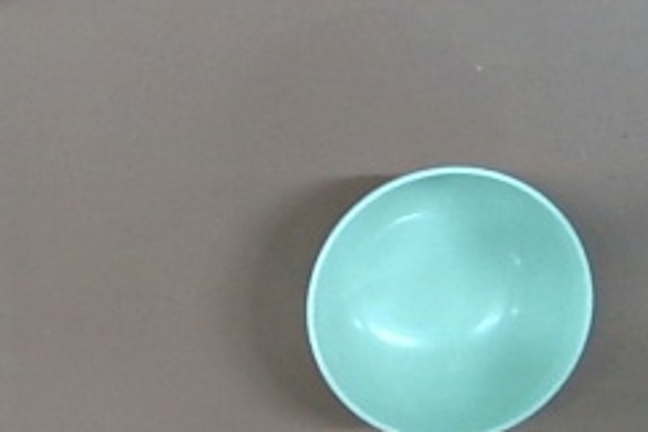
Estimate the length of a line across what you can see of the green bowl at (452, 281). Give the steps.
Physical size ≈ 13.4 cm
Edges: (308, 304), (590, 304)
Size in pixels = 590 − 308 = 282 px
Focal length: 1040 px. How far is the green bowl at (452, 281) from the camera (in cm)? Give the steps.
Depth = focal length × physical size ÷ size in pixels = 1040 × 13.4 ÷ 282 = 49.4 cm
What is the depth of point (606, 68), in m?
0.521
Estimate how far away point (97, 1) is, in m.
0.511
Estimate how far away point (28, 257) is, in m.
0.535
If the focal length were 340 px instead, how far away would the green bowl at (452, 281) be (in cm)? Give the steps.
Depth = focal length × physical size ÷ size in pixels = 340 × 13.4 ÷ 282 = 16.2 cm
